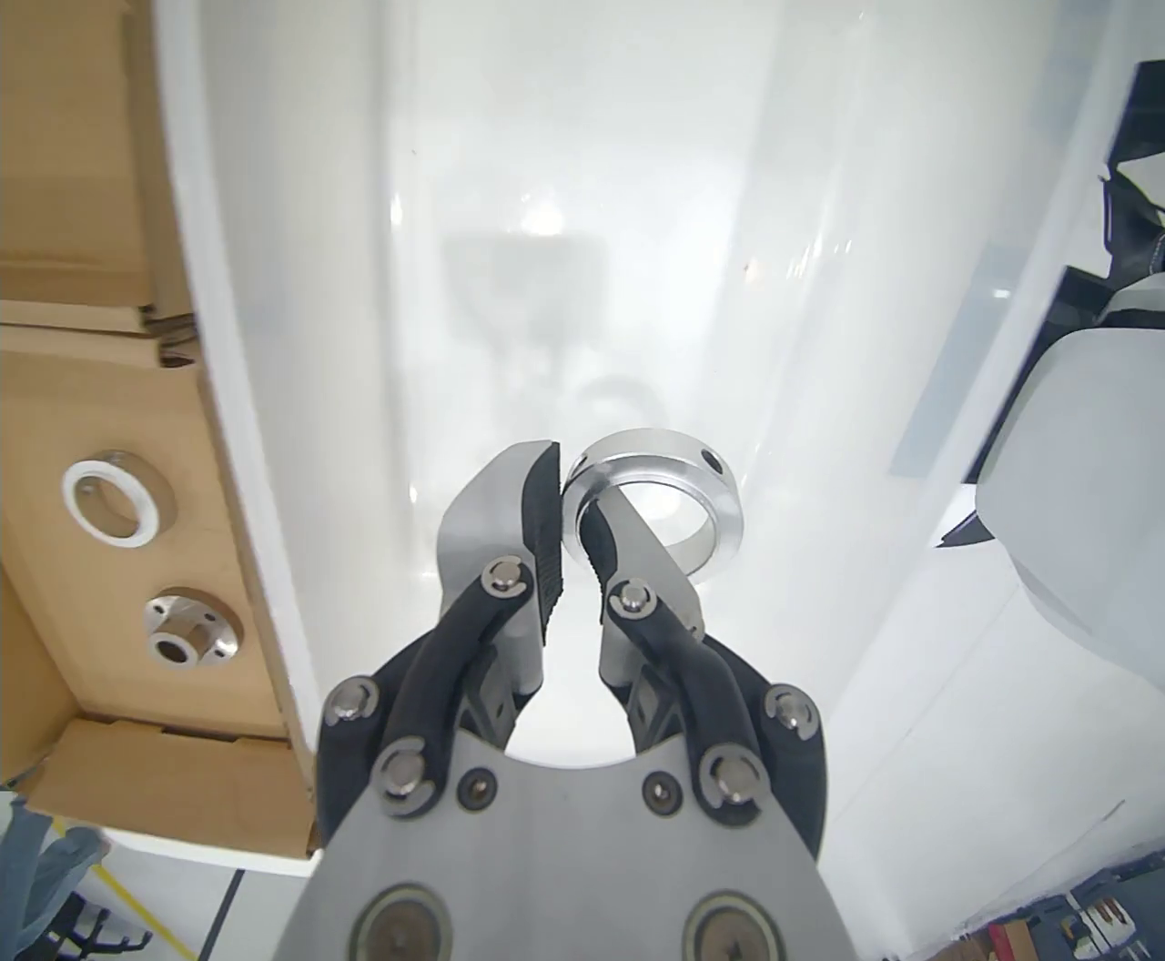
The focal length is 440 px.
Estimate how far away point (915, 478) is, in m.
0.225
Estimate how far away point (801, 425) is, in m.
0.208
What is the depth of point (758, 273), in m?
0.179
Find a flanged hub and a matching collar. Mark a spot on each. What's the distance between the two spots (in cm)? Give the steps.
Flanged hub: pixel (185, 633), depth ≈ 23.2 cm
Matching collar: pixel (112, 494), depth ≈ 21.2 cm
Offset across the image ≈ 8.1 cm
Depth offset = 23.2 − 21.2 = 2.0 cm
Total distance = √(offset across the image² + depth offset²) = √(8.1² + 2.0²) = 8.3 cm
